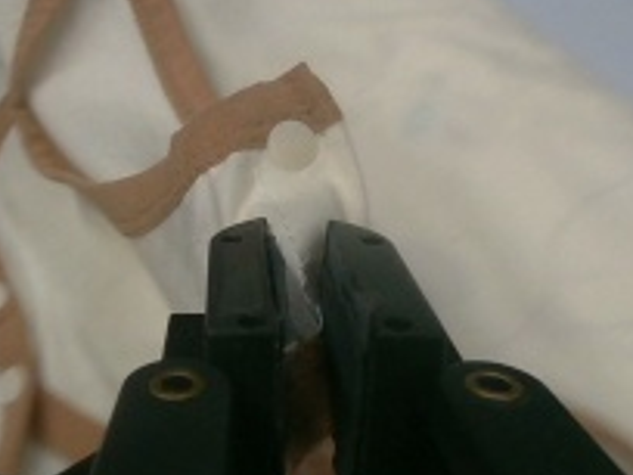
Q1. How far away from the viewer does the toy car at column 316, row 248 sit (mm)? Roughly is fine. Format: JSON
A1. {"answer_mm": null}

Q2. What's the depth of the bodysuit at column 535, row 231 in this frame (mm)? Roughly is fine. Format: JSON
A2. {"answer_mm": 192}

